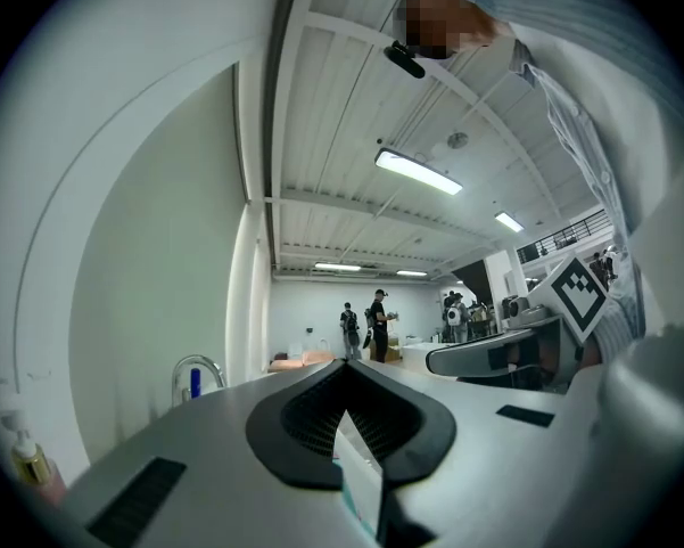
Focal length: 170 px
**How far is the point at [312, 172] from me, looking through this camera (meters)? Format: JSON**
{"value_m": 2.05}

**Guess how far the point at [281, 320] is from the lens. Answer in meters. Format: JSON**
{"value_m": 4.57}

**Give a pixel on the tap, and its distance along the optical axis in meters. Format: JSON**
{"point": [216, 370], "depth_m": 0.35}

